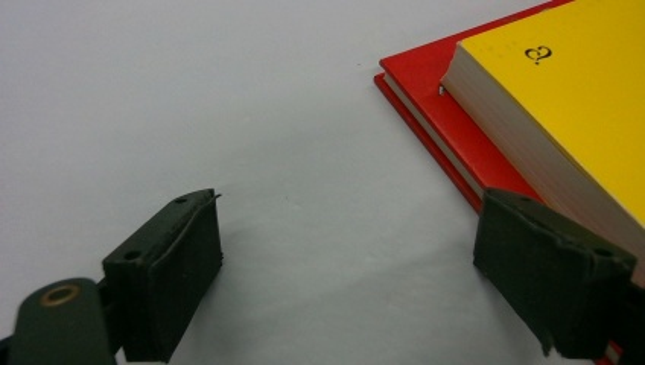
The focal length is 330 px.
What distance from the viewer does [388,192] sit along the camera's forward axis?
0.112m

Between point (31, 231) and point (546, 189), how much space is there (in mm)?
159

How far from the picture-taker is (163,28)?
0.153 meters

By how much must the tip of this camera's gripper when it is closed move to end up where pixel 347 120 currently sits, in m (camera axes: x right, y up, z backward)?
(0.000, 0.031, -0.013)

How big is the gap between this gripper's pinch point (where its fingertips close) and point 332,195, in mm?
7

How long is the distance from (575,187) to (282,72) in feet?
0.361

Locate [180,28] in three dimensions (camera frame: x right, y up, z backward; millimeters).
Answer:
(-66, 72, -153)

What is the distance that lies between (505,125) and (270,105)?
8.3 cm

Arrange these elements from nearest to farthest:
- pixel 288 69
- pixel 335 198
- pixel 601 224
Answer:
pixel 601 224 < pixel 335 198 < pixel 288 69

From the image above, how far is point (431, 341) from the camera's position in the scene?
9.0 cm

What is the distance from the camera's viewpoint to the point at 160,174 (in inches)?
4.54

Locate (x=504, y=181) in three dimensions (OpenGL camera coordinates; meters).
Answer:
(0.056, 0.000, -0.102)

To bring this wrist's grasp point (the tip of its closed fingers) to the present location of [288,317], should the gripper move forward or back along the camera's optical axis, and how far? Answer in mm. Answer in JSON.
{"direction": "back", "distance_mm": 20}

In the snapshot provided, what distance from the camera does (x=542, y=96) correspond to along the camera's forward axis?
0.310 ft

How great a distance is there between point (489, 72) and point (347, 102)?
0.170ft

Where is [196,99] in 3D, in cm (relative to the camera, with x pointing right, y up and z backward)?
(-5.0, 3.3, -13.2)

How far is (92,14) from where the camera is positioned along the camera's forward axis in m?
0.157

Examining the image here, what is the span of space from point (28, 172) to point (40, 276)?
4.1 centimetres

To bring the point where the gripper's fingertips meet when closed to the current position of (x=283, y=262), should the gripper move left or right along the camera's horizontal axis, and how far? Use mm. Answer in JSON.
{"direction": "left", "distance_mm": 21}

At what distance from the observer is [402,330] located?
9.2 centimetres

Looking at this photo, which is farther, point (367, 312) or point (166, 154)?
point (166, 154)

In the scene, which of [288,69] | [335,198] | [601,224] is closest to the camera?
[601,224]

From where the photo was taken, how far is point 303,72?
139 mm

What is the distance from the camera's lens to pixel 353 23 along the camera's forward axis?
15.5cm

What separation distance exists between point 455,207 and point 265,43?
0.107 metres

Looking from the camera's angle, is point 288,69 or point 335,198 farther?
point 288,69

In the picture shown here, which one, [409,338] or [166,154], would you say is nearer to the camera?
[409,338]
